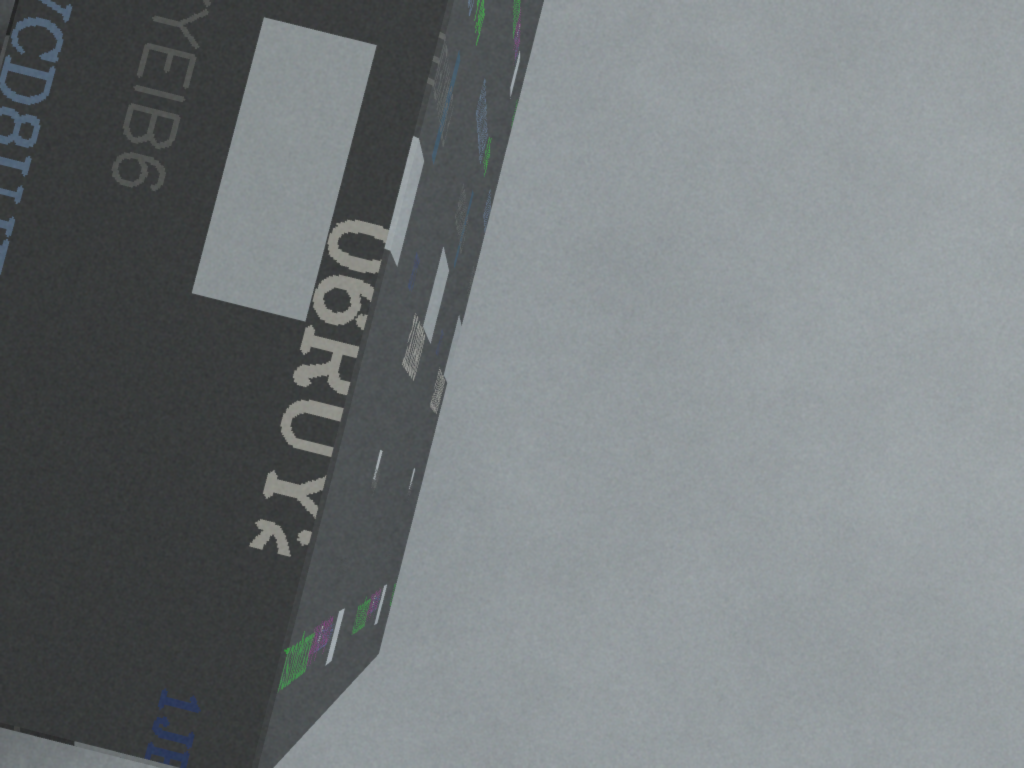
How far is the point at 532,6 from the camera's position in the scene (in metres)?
0.534

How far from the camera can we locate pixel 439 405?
1.879ft

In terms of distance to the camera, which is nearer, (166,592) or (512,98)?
(166,592)

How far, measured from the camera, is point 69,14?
297 mm

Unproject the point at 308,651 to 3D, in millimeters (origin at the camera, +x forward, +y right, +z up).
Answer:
(329, -32, -43)

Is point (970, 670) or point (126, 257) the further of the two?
point (970, 670)

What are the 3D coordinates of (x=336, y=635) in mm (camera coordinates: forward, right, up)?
(385, -33, -47)

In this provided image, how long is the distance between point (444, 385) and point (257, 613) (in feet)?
0.931

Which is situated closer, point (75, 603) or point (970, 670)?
point (75, 603)

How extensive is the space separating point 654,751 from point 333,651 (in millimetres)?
213

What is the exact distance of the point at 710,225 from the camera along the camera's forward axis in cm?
59.1

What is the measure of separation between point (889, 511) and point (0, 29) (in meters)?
0.290

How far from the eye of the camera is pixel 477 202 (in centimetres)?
50.4

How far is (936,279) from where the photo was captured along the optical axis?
590 mm

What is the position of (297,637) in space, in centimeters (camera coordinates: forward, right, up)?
(30.2, -3.1, -3.7)

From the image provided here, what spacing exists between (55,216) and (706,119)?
12.83 inches

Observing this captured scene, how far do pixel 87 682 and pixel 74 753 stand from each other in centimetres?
30.3

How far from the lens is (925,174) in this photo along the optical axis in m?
0.592

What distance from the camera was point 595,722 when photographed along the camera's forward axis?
581 mm

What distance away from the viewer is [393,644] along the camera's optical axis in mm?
583
